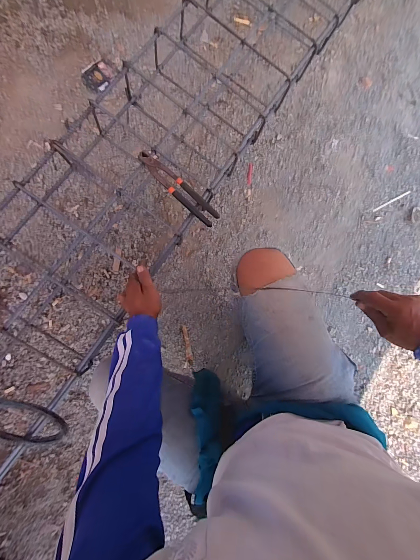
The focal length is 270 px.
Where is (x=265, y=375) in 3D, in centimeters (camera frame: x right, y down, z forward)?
(10.6, 18.1, 51.0)

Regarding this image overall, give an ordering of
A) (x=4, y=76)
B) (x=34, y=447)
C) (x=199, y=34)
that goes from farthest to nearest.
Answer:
(x=199, y=34), (x=4, y=76), (x=34, y=447)

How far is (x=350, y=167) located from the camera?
98.9 cm

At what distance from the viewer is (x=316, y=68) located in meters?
1.019

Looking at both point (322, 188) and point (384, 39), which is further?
point (384, 39)

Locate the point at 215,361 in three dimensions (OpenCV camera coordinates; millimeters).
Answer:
(18, 251, 829)

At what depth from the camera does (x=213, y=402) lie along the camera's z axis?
526 mm

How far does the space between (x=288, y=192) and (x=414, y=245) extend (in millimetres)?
507

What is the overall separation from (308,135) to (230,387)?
929mm

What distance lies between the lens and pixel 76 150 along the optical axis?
89.0 cm

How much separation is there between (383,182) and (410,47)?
60.6 centimetres

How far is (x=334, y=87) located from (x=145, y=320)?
1.136 meters

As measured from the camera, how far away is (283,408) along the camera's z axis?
47.9 centimetres

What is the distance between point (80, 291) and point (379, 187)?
109.4 cm

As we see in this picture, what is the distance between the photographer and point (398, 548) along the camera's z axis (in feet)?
0.560

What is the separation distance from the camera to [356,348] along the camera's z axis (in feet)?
2.965

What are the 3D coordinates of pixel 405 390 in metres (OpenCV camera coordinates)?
(0.664, 0.374, 0.912)

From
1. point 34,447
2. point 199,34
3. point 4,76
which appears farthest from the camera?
point 199,34

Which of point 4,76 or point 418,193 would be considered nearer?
point 4,76

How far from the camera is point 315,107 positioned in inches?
39.50

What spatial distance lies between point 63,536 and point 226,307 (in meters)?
0.651

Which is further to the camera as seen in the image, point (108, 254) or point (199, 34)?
point (199, 34)

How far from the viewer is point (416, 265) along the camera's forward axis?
0.974 m
